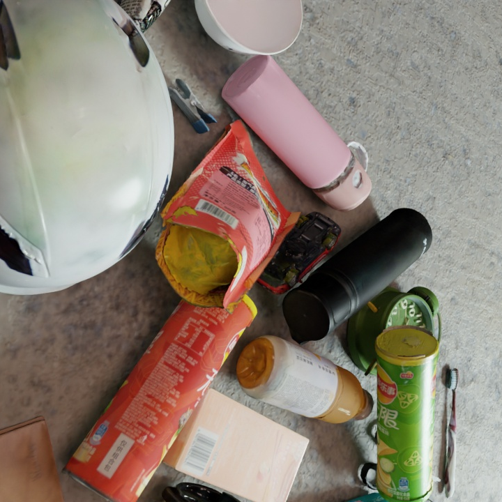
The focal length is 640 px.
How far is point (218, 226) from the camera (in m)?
0.581
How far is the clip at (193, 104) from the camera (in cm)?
63.2
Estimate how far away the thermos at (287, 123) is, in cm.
70.6
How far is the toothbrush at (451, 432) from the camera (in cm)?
93.3
